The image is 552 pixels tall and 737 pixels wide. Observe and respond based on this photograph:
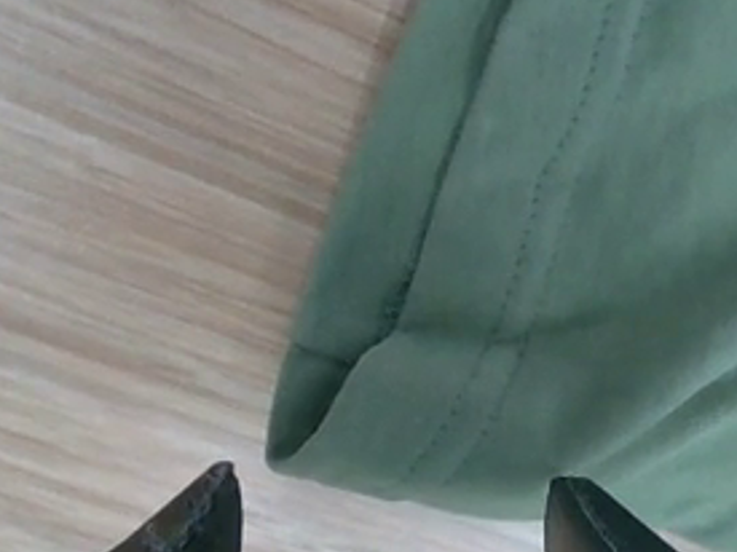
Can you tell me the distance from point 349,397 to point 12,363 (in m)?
0.055

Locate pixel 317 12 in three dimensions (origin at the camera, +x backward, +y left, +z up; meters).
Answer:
(-0.161, 0.007, 0.039)

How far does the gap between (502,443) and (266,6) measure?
81 mm

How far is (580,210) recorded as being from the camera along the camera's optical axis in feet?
0.566

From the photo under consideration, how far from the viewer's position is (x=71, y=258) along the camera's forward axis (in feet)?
0.553

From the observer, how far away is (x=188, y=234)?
0.554ft

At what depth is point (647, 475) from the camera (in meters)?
0.186

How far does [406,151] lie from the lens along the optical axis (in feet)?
0.551

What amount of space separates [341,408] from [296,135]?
1.77 inches

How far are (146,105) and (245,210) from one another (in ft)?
0.071

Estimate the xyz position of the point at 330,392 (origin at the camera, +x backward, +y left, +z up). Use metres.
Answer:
(-0.175, 0.006, -0.020)

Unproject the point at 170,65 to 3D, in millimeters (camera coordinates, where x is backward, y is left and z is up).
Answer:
(-162, 29, 31)

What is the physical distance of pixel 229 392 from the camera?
6.96 inches

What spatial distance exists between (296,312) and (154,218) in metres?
0.027

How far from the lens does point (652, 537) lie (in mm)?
113

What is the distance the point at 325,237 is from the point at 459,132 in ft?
0.088

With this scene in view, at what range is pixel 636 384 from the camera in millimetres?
181

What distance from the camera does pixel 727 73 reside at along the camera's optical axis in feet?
0.551
